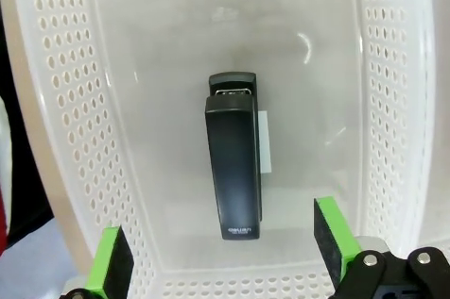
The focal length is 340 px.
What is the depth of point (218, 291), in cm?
27.8
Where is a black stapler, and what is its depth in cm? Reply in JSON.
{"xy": [234, 164], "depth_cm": 20.5}
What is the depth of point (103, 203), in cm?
22.9
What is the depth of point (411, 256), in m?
0.089
